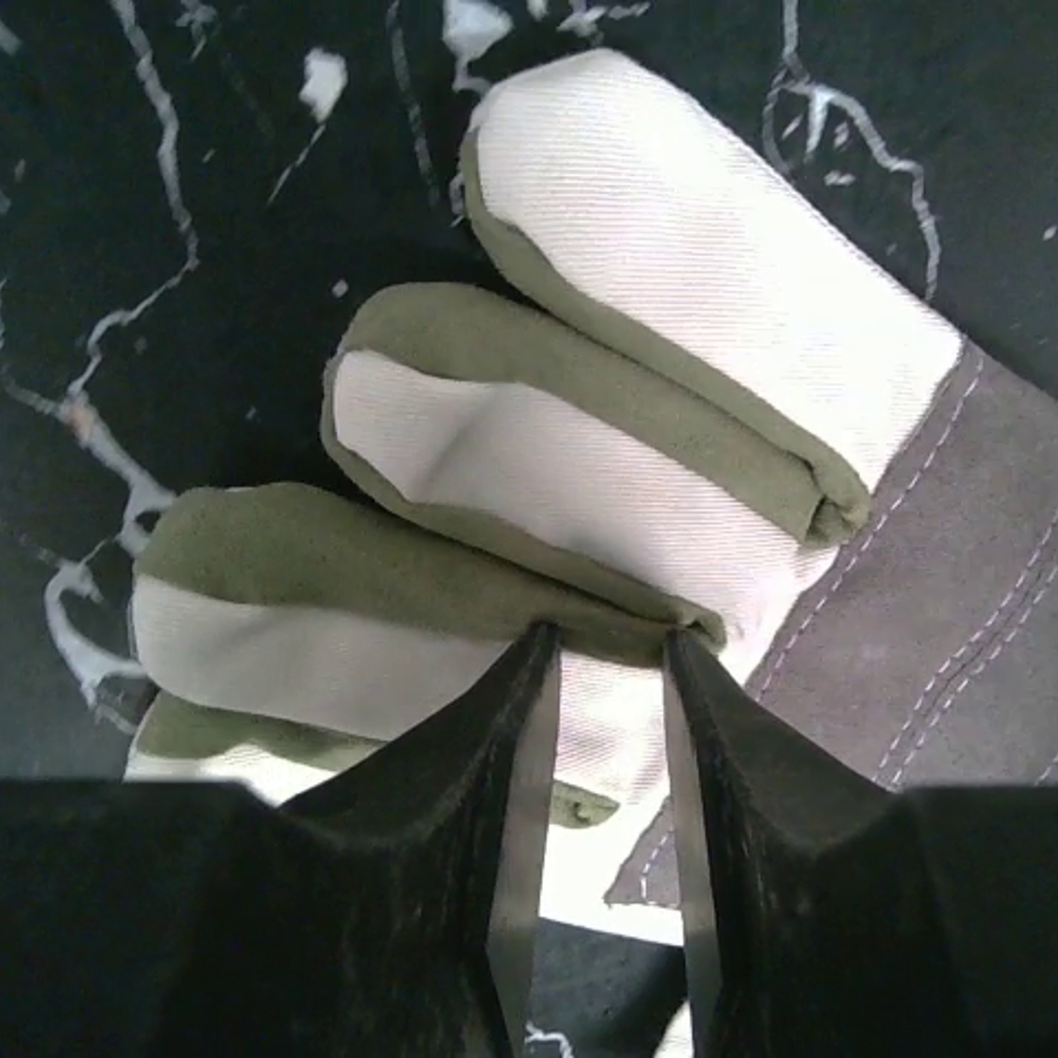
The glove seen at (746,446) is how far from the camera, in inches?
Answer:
Somewhere near 5.4 in.
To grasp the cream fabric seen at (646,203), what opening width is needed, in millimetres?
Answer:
About 27 mm across.
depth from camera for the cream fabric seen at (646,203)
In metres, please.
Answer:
About 0.119 m.
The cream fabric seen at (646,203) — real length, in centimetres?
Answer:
Around 8.3 cm, longest side.
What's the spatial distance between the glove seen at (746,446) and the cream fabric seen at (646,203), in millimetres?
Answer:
I get 40 mm.
